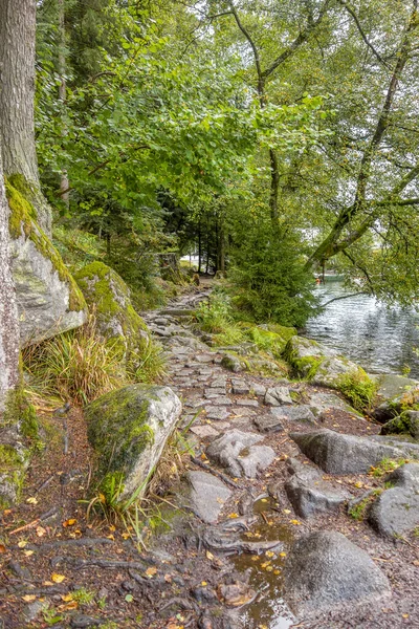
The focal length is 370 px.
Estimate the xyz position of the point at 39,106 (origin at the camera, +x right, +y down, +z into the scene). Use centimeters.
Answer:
(-261, -319, 562)

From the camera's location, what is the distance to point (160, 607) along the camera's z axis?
1988 mm

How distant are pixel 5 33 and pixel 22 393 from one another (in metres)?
3.71

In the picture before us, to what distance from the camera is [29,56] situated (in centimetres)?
393

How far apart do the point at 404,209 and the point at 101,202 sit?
30.7 ft

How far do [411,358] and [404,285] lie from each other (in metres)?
2.37

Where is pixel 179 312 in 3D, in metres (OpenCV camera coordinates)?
(-0.89, -0.05, 10.95)

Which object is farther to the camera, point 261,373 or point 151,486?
point 261,373

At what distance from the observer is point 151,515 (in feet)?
8.68

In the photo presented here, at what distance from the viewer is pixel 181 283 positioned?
1759 centimetres

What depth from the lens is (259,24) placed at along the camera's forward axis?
11.2 meters

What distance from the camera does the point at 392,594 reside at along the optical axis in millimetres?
2158

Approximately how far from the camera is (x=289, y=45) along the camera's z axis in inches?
468

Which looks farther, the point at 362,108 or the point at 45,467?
the point at 362,108

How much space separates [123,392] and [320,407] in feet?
10.1

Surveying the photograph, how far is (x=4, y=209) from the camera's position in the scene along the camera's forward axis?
8.19ft

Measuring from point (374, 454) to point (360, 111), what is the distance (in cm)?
996

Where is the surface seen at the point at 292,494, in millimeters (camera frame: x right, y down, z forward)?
(704, 1520, 3100)

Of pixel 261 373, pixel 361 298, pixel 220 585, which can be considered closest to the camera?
pixel 220 585

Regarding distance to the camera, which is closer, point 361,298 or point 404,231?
point 404,231

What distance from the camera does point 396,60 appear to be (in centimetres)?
1035

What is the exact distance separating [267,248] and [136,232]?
4124mm

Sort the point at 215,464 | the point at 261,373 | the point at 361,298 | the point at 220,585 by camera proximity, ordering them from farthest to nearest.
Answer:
the point at 361,298, the point at 261,373, the point at 215,464, the point at 220,585
